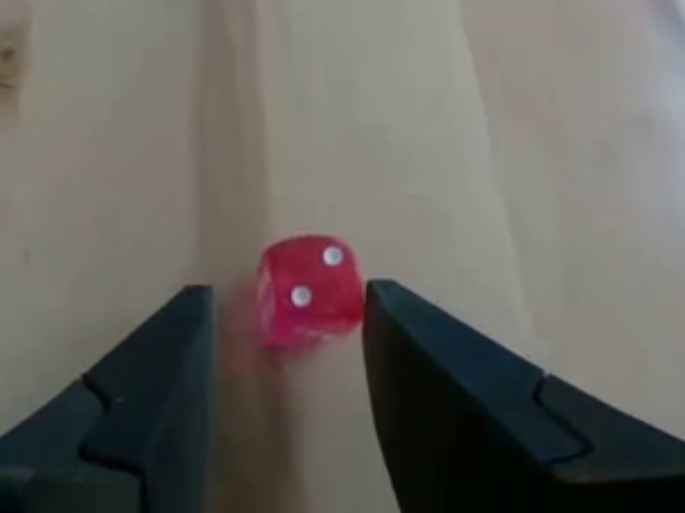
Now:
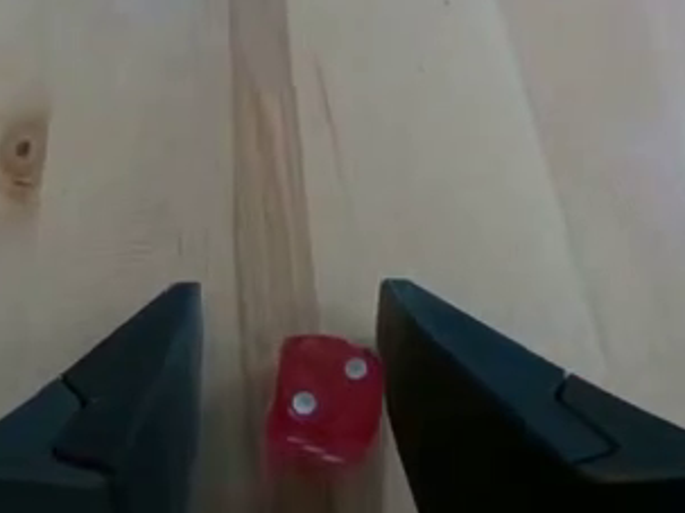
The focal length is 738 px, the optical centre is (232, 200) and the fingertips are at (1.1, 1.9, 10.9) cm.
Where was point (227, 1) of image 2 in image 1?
out of view
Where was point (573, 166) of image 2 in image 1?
[504, 89]
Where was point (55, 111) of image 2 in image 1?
[35, 23]
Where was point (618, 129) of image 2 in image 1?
[547, 61]
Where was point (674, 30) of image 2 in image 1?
out of view
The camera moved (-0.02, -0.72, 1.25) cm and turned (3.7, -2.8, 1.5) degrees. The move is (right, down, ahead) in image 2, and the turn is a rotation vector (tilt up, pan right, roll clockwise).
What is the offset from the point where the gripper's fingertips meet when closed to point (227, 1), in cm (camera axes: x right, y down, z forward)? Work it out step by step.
Match in image 1: out of view, so can't triangulate
Depth by eye ~ 12.8 cm
Right of the camera = (x - centre x) * depth / focal length = (227 - 232) * 12.8 / 738 = -0.1 cm
Down from the camera = (y - centre y) * depth / focal length = (1 - 200) * 12.8 / 738 = -3.5 cm
From the fingertips = (right, down, depth) - fingertips = (-0.1, -3.5, 12.8) - (1.1, 1.9, 10.9) = (-1.2, -5.4, 1.9) cm
Would the fingertips close on that exact spot? no
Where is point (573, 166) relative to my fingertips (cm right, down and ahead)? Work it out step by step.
Match in image 1: (504, 89)
Lens distortion: small
Without the rotation = (504, 89) rotated by (-3.7, 2.8, -1.5) degrees = (541, 128)
Shift in y = 128 - 166 = -38 px
Pixels from centre = 128 - 200 = -72 px
Depth = (focal length * move down - pixels from centre * move ahead) / shift = (738 * (-0.72) - (-72) * 1.25) / (-38) = (-531.36 - (-90)) / (-38) = -441.36 / (-38) = 11.6 cm
Right of the camera = (x - centre x) * depth / focal length = (573 - 232) * 11.6 / 738 = 5.4 cm
Down from the camera = (y - centre y) * depth / focal length = (166 - 200) * 11.6 / 738 = -0.5 cm
From the fingertips = (right, down, depth) - fingertips = (5.4, -0.5, 11.6) - (1.1, 1.9, 10.9) = (4.3, -2.4, 0.7) cm
Would the fingertips close on that exact spot? no
